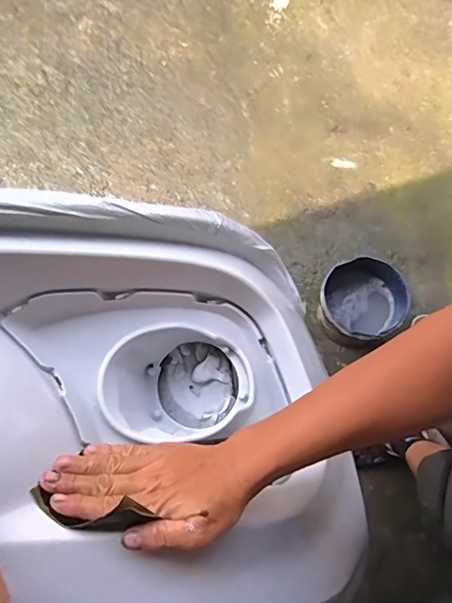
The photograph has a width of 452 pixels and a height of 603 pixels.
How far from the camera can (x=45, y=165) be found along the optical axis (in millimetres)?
1651

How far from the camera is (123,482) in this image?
412 millimetres

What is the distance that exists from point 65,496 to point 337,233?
1.264 m

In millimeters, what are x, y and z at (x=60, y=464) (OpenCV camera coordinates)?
(-145, 143, 407)

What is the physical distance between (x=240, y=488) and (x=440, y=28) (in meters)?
1.906

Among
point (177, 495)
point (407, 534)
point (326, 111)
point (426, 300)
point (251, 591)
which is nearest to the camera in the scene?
point (177, 495)

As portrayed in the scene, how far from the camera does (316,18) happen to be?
5.802 ft

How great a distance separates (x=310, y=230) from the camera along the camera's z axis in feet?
4.966

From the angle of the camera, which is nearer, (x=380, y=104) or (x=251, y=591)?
(x=251, y=591)

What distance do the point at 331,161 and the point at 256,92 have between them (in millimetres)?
371

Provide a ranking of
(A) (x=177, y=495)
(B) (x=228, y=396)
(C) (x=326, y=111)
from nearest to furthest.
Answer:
(A) (x=177, y=495) → (B) (x=228, y=396) → (C) (x=326, y=111)

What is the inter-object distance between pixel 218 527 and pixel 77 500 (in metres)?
0.121

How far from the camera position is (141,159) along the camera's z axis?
1.629 metres

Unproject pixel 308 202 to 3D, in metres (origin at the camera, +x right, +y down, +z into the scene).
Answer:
(0.267, -0.318, 1.527)

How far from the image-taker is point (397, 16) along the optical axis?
1.759 meters

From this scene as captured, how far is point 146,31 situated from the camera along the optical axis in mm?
1786

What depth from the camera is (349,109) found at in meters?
1.625

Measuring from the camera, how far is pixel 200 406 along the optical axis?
0.556 meters

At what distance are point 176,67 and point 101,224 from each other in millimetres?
1482

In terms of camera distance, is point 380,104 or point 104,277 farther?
point 380,104

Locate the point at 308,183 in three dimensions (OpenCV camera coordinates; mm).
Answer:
(274, -388, 1566)

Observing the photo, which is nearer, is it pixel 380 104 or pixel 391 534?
pixel 391 534

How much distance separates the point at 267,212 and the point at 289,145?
10.17 inches
